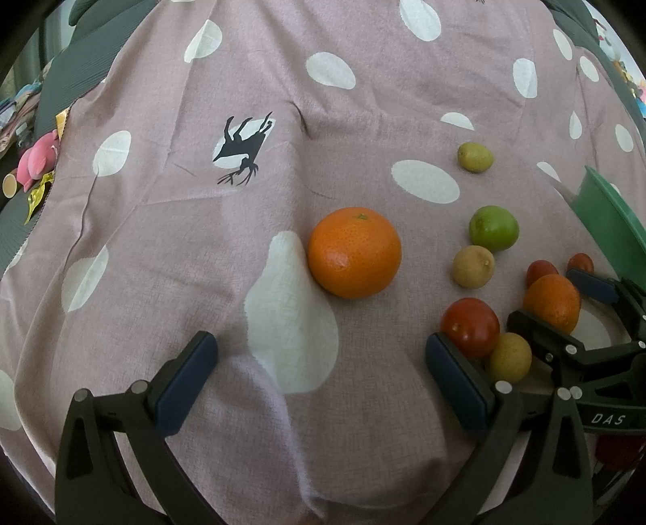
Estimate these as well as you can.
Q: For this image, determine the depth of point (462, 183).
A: The camera is 21.0 cm from point (462, 183).
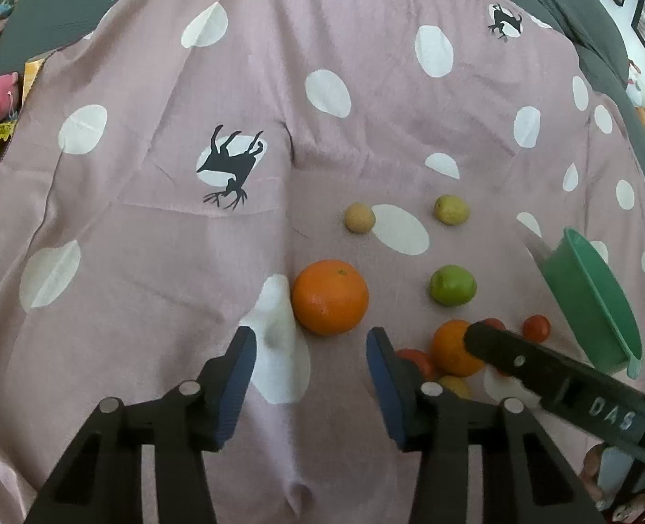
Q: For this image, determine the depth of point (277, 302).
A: The camera is 14.6 cm from point (277, 302).
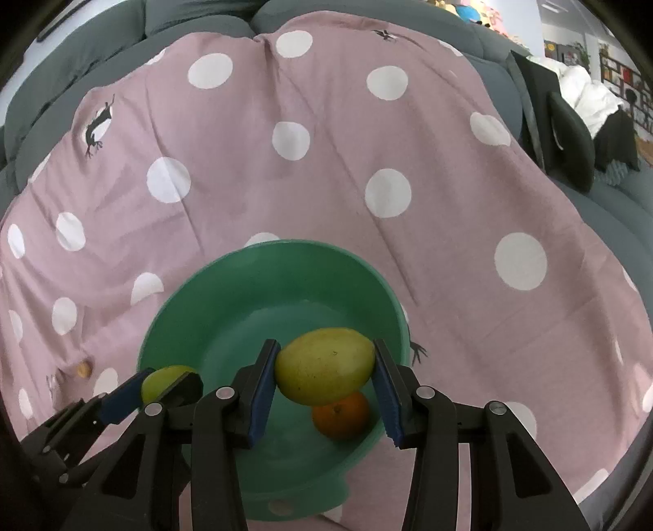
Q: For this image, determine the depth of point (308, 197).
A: The camera is 36.0 cm from point (308, 197).
